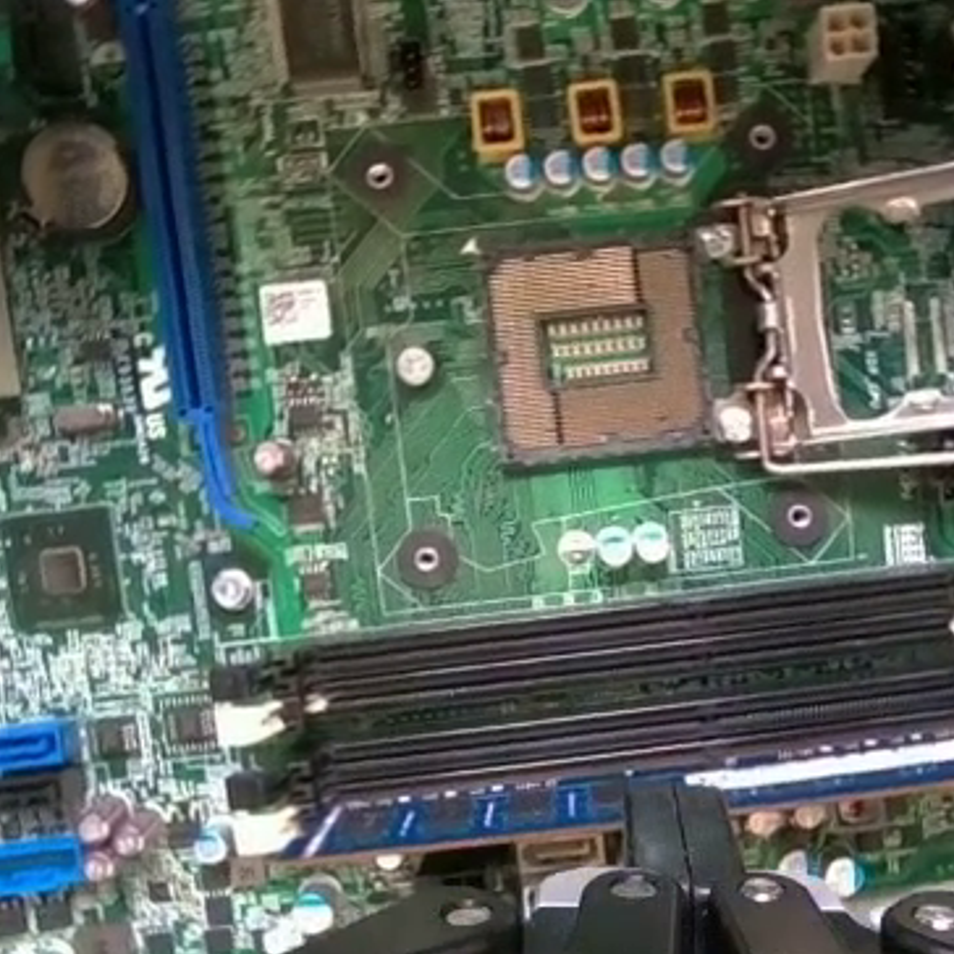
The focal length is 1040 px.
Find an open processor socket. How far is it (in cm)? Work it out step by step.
Pixel: (591, 349)
Edges: (586, 249), (606, 455)
Apparent size = √((606 - 586)² + (455 - 249)²) = 207 px
Actual size ≈ 4.0 cm
Depth = focal length × actual size / apparent size = 1040 × 4.0 / 207 = 20.1 cm
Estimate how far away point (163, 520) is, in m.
0.20
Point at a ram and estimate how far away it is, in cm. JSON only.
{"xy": [465, 824], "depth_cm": 19.0}
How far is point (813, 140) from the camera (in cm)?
20.1
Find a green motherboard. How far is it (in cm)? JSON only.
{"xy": [412, 475], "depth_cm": 20.4}
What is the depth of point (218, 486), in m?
0.19
